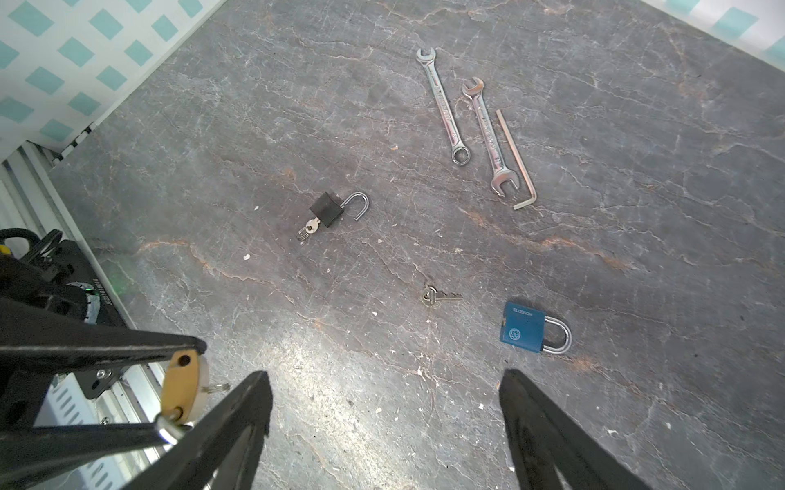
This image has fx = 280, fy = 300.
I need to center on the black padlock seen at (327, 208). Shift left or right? left
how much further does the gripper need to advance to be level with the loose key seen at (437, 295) approx. 17.3 cm
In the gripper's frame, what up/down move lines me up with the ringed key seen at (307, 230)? down: 5.7 cm
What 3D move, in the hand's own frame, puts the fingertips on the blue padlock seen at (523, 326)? right: 13.5 cm, then down: 10.6 cm, then forward: 13.6 cm
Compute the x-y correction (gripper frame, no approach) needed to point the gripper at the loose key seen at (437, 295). right: 5.8 cm, then down: 10.0 cm
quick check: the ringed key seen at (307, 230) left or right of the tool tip left
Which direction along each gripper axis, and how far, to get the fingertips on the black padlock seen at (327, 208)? left: 6.6 cm, then down: 3.3 cm, then forward: 24.3 cm
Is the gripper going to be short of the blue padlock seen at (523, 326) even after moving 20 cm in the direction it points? no
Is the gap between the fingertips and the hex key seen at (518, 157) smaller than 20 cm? no
